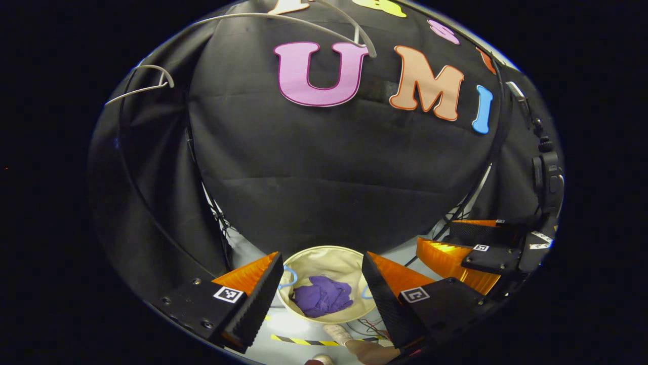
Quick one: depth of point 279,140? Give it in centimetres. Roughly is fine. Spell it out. Forty-eight centimetres.
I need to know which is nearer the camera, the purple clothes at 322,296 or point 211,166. Point 211,166.
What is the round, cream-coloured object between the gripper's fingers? A laundry basket
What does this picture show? A wide-angle view from a gripper with orange fingers, looking towards a round basket with crumpled fabric in it, in front of a black cloth decorated with colourful letters.
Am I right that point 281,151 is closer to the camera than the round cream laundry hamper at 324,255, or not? Yep.
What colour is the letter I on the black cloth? Blue
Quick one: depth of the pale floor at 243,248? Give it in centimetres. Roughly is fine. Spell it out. Ninety-five centimetres.
